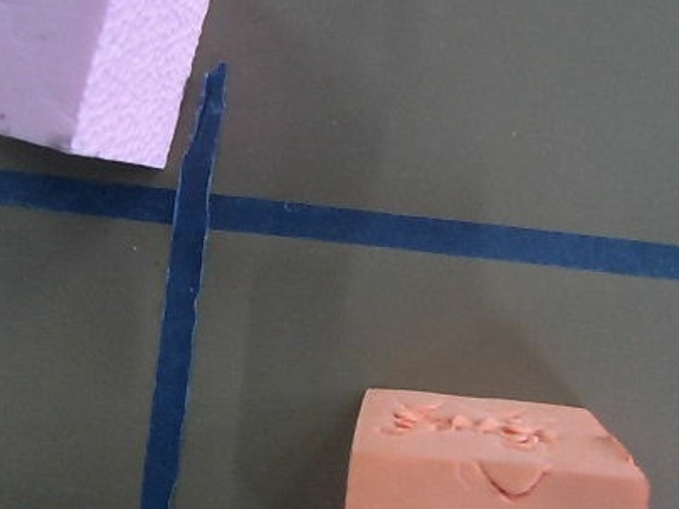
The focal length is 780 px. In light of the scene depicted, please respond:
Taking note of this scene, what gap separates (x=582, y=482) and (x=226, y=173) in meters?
0.123

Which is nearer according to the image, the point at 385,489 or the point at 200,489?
the point at 385,489

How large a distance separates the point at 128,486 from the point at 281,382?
5.1 centimetres

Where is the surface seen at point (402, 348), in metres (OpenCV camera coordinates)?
(0.018, 0.026, 0.218)

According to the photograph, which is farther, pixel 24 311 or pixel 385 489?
pixel 24 311

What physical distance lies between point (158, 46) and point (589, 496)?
141 millimetres

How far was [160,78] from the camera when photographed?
0.651 ft

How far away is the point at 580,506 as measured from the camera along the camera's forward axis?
0.155 m

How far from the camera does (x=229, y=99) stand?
0.218m

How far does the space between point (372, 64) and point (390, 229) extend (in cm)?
4.6

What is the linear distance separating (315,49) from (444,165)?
48 millimetres

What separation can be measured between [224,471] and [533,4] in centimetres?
15.5

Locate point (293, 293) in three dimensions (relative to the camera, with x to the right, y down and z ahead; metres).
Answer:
(-0.013, 0.011, 0.220)

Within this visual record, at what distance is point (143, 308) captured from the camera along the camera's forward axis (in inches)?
8.79

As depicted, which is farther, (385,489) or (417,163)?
(417,163)

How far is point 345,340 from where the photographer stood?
0.219 metres

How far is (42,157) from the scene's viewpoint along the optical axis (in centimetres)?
22.3

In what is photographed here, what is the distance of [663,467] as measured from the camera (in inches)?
8.40

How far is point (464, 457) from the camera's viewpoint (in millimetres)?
159

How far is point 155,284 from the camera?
223mm

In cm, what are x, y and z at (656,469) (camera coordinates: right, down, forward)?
(8.8, 6.0, 21.4)
